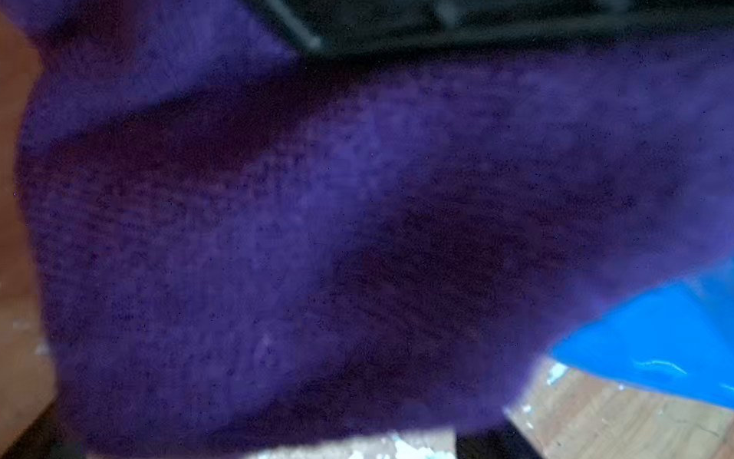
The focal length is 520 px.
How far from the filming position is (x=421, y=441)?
18.1 centimetres

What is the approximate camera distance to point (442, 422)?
0.224ft

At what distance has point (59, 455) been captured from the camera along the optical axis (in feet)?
0.26

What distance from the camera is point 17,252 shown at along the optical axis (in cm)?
11.7

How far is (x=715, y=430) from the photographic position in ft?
0.86

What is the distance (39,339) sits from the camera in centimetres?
12.0

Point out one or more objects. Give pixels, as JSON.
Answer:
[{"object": "cloth", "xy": [317, 199]}]

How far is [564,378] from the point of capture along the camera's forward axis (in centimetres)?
21.5
